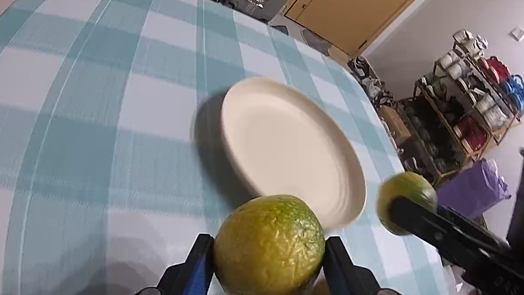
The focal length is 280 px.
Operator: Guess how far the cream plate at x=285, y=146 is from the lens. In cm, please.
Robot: Around 34.2 cm.
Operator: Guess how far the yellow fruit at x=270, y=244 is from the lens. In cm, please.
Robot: Around 9.5 cm.
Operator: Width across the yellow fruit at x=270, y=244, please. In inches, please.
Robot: Around 1.8 in.
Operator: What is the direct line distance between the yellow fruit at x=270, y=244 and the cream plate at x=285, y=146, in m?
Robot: Around 0.254 m.
